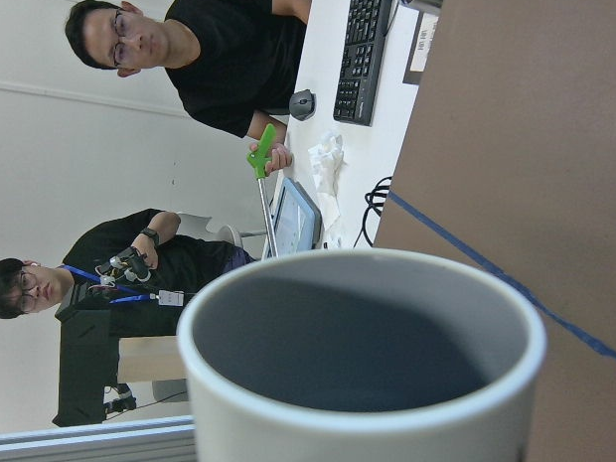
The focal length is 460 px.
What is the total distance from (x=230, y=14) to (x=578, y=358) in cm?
126.2

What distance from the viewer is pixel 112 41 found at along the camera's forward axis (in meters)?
1.215

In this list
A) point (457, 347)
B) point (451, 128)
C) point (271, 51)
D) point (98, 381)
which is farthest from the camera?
point (271, 51)

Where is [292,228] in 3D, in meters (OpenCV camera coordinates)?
(-0.038, -0.007, 1.126)

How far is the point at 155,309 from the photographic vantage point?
166.3cm

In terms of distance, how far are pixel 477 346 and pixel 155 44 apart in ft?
4.373

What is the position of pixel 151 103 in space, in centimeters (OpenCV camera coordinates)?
(-76.4, -62.1, 224.3)

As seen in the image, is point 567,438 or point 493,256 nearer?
point 567,438

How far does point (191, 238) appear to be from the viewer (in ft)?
5.836

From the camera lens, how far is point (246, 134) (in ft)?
4.965

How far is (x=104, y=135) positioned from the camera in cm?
222.1

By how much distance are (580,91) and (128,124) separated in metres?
2.195

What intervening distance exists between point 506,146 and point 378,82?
0.452 m

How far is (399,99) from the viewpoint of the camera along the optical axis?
2.607 feet

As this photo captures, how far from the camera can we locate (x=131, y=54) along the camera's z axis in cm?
124.1

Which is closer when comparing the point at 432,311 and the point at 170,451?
the point at 432,311

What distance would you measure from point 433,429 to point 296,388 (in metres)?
0.076

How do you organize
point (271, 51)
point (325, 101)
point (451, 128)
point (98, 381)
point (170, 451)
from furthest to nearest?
point (271, 51) → point (98, 381) → point (325, 101) → point (170, 451) → point (451, 128)

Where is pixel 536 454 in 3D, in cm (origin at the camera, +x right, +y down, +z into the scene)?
(20.3, 19.9, 40.7)

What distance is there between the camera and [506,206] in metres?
0.452

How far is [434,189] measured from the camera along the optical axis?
551 millimetres

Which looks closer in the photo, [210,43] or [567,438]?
[567,438]

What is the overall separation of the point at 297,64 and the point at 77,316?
3.109 feet
